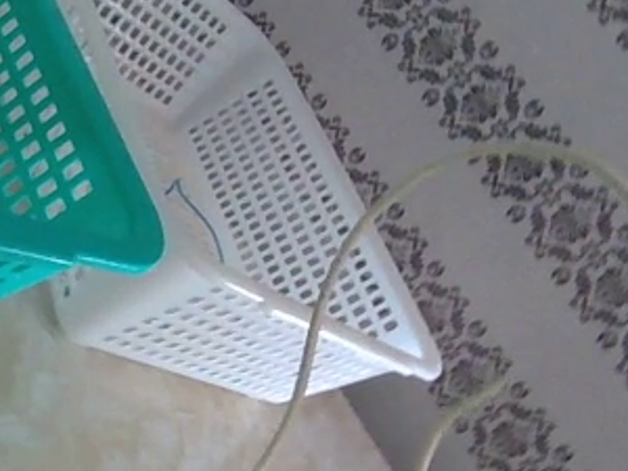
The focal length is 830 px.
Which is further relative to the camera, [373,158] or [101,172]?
[373,158]

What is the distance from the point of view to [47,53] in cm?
35.3

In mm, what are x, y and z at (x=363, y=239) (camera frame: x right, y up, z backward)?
(32, -4, -575)

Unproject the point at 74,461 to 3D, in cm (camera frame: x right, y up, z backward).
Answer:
(-10.7, -10.1, -35.0)

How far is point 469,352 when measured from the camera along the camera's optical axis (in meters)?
0.698

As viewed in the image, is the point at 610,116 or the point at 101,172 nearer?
the point at 101,172

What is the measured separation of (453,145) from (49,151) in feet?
1.421

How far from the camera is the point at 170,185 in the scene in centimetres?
61.6

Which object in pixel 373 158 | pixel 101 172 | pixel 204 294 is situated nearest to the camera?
pixel 101 172

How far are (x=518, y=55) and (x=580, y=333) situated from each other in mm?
222

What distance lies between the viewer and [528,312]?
0.683m

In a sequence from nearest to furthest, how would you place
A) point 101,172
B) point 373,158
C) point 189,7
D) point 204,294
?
point 101,172 → point 204,294 → point 189,7 → point 373,158

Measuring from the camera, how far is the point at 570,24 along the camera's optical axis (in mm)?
678

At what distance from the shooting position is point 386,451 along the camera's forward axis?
2.361 ft

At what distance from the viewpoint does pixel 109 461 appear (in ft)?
1.218

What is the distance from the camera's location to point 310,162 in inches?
24.78

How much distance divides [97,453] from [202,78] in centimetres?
38.6

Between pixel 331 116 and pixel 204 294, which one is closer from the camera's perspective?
pixel 204 294

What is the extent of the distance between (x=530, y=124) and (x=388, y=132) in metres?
0.113

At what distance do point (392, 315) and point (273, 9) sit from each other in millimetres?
348

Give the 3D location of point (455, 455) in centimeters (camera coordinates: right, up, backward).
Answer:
(11.8, -18.5, -69.9)

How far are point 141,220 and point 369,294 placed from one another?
268 millimetres

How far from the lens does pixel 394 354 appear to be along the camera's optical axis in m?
0.455
